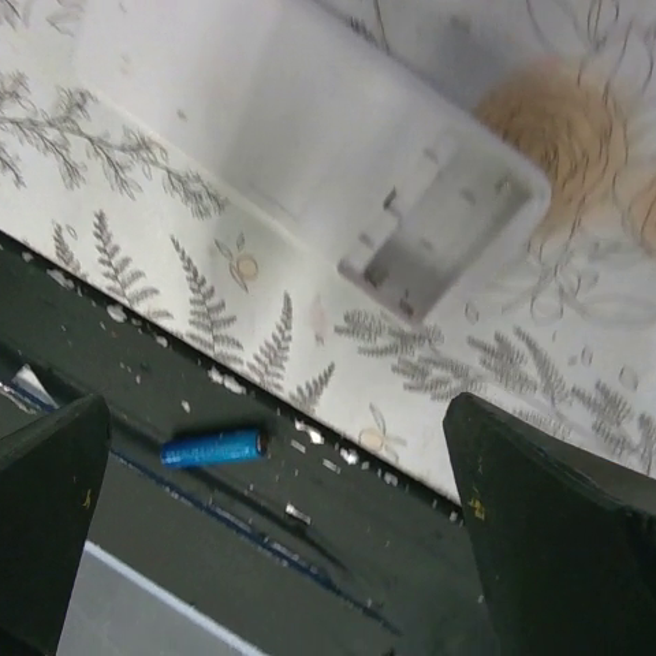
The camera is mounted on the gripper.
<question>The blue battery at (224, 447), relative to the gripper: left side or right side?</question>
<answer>Left.</answer>
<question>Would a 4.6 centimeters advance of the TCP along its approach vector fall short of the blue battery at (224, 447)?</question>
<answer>No.</answer>
